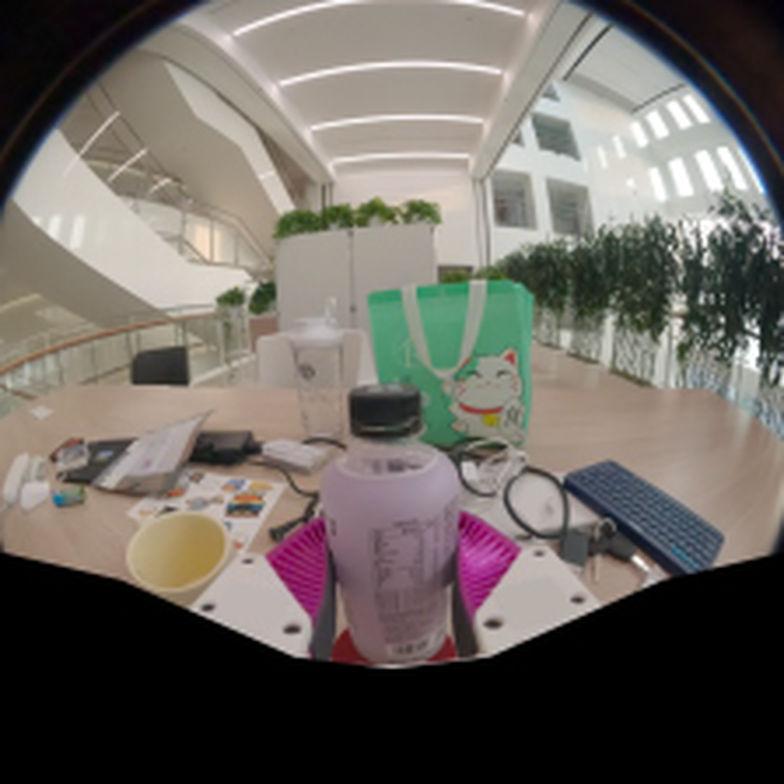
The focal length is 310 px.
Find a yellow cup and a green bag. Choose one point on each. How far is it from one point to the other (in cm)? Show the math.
Yellow cup: pixel (173, 551), depth: about 17.3 cm
Green bag: pixel (456, 351), depth: about 44.6 cm
Difference across the image: about 33.5 cm
Depth difference = 44.6 - 17.3 = 27.3 cm
Straight-line distance = sqrt(difference across the image^2 + depth difference^2) = sqrt(33.5^2 + 27.3^2) = 43.2 cm
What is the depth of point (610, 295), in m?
2.384
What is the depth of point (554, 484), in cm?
36.1
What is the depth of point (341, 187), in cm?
601.6
